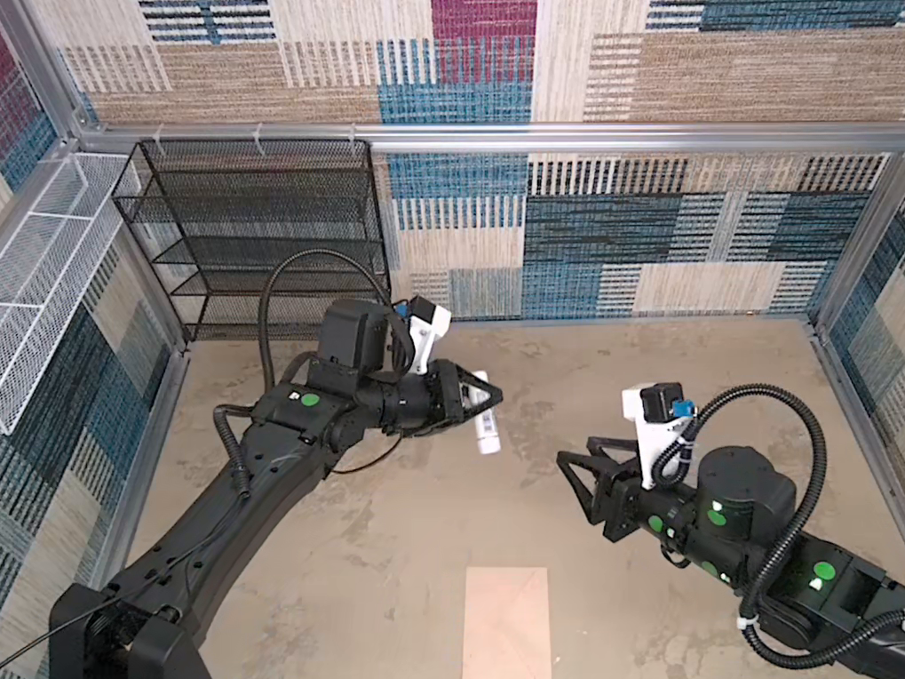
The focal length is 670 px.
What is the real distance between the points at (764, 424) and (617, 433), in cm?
23.9
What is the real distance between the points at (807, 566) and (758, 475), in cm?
8.4
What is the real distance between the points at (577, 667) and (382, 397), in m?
0.445
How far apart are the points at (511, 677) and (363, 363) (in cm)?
46.5
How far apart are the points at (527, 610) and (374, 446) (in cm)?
35.1
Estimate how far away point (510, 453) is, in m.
1.061
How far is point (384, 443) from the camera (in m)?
1.067
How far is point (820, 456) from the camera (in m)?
0.530
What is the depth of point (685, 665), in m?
0.853
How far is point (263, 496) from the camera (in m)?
0.518
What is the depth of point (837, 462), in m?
1.037
